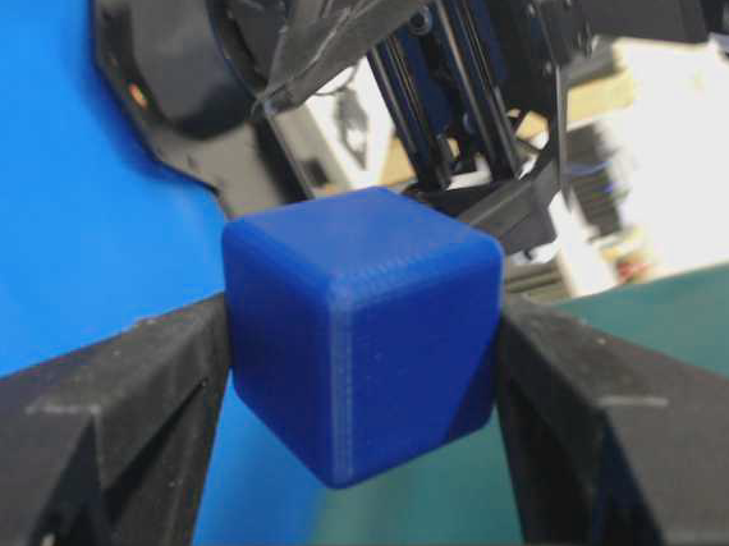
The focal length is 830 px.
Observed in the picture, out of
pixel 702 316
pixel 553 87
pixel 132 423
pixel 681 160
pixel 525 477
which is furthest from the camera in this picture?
pixel 681 160

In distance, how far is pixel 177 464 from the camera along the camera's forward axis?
0.127 meters

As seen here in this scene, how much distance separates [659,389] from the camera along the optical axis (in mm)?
96

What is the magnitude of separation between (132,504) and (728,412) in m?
0.080

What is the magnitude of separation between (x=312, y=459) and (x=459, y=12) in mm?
214

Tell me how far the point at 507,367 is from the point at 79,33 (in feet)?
1.836

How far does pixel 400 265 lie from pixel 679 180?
2821mm

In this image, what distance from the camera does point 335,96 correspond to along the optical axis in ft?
3.607

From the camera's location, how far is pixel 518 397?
13.1 cm

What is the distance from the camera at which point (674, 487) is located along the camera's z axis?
0.256 feet

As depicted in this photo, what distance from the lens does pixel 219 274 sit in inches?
26.72

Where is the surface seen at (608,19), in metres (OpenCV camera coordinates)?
(0.097, -0.101, 0.333)

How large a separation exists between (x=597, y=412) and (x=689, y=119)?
9.044 feet

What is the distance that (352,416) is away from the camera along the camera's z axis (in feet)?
0.428

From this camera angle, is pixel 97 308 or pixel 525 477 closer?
pixel 525 477

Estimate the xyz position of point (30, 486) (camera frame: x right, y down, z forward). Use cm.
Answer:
(-3.2, 2.0, 7.8)

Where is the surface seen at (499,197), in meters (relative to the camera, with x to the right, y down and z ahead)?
(0.048, -0.027, 0.294)

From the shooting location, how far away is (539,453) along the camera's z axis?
126mm

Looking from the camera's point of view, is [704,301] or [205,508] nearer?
[205,508]

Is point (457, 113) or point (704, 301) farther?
point (704, 301)

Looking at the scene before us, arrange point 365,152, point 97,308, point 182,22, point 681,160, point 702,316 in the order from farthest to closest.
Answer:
point 681,160, point 365,152, point 702,316, point 182,22, point 97,308

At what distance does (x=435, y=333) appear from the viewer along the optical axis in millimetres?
131

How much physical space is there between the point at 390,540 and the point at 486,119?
1.404 ft
